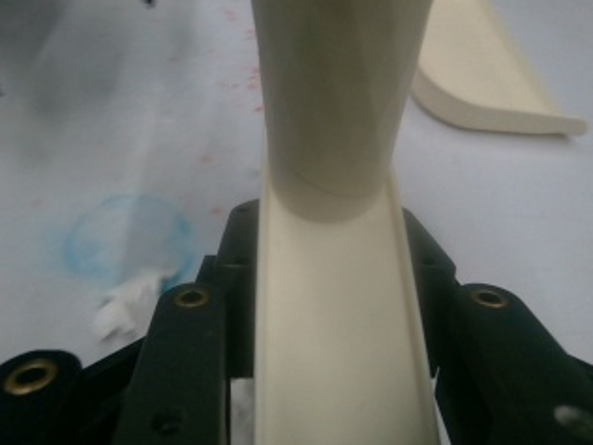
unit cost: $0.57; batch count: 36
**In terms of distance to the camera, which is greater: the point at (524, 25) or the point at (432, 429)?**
point at (524, 25)

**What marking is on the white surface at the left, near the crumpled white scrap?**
A faint blue ring

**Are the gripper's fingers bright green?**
No, they're black.

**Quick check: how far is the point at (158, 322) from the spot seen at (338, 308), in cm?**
3.2

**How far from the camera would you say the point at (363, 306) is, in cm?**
7.7

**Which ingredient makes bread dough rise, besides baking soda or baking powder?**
Yeast

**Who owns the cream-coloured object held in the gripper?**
The photo doesn't show who owns it.

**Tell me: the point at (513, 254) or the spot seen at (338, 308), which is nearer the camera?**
spot seen at (338, 308)

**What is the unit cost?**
The unit cost is $0.57.

